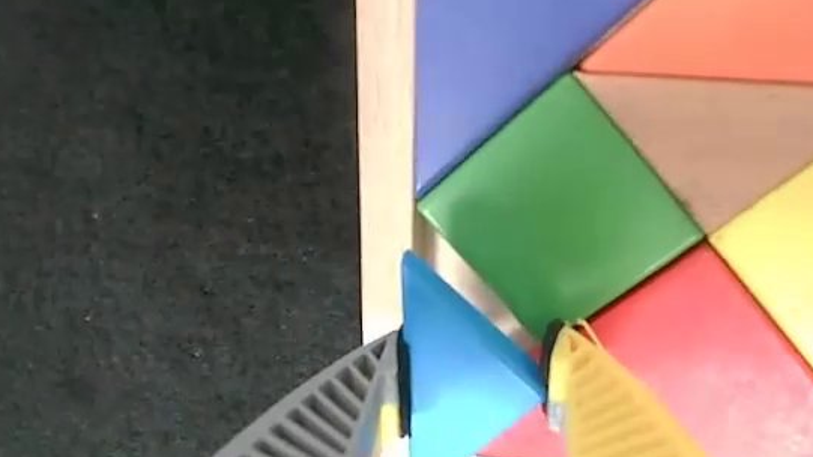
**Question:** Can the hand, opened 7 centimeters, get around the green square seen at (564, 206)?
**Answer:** Yes

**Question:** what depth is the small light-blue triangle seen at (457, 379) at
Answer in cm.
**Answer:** 11.5 centimeters, roughly.

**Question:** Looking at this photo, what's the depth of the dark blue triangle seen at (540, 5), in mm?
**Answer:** Close to 109 millimeters.

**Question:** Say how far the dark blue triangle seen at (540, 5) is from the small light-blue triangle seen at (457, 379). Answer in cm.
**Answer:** Close to 6.2 centimeters.

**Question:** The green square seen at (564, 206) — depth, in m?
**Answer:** The camera is 0.118 meters from the green square seen at (564, 206).

